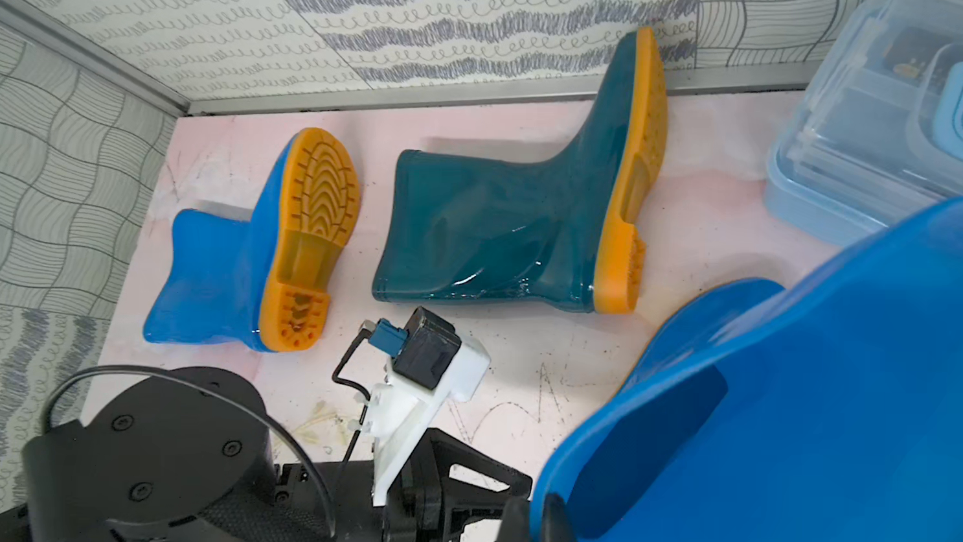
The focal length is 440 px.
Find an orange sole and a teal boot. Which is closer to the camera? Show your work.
Orange sole: at (319, 209), depth ~ 48.2 cm
Teal boot: at (500, 231), depth ~ 40.7 cm
Depths: 40.7 < 48.2
Closer to the camera: teal boot
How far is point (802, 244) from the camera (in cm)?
36.7
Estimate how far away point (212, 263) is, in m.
0.555
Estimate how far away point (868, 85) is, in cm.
28.3
